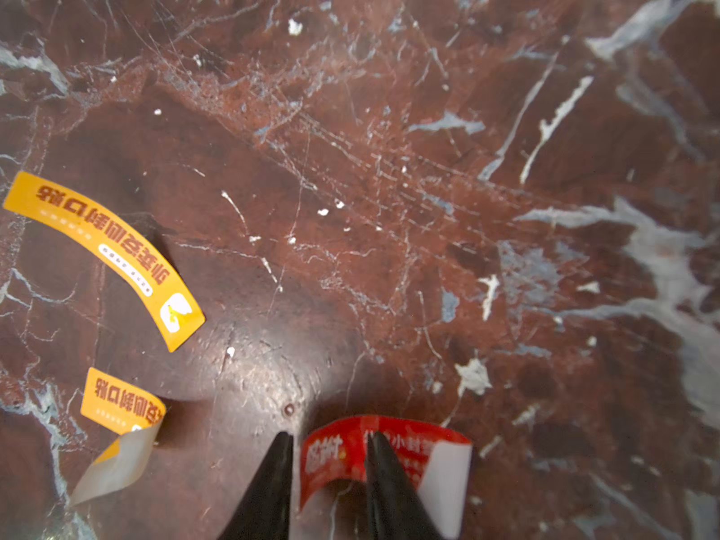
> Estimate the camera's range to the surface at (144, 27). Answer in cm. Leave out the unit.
12.3
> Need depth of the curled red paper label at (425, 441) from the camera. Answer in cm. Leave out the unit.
9.4
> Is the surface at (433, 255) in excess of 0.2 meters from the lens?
no
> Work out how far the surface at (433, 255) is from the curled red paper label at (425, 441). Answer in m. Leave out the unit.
0.053
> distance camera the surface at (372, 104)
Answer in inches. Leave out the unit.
4.1
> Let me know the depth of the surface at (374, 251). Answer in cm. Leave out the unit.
10.1
